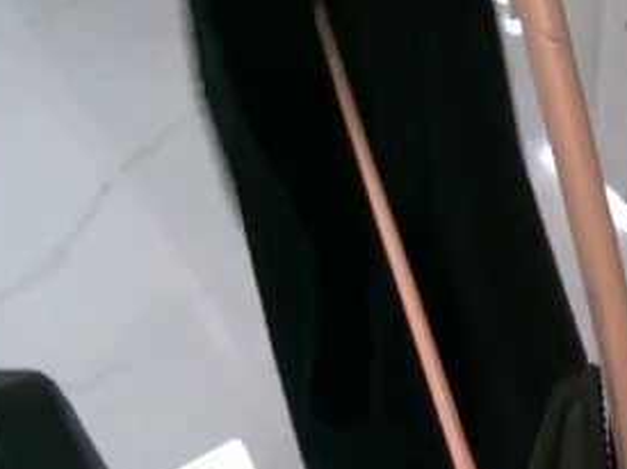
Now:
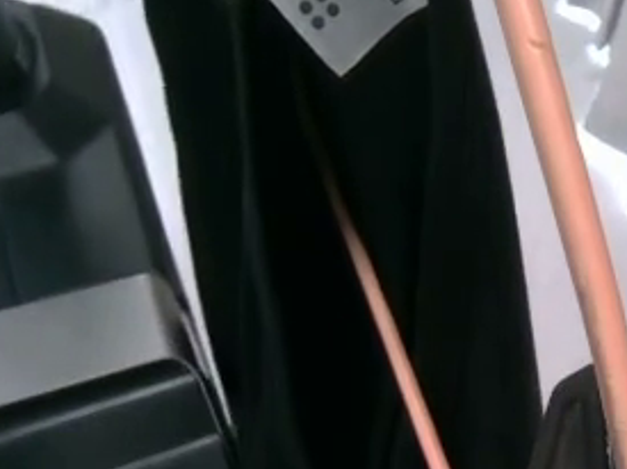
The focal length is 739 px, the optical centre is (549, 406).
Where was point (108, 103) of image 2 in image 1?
[67, 462]
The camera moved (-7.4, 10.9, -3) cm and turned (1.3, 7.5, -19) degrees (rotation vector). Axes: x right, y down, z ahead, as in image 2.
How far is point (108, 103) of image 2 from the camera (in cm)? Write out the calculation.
Same point in image 1: (67, 462)
Lens distortion: too large to triangulate
Estimated depth ≈ 39.8 cm
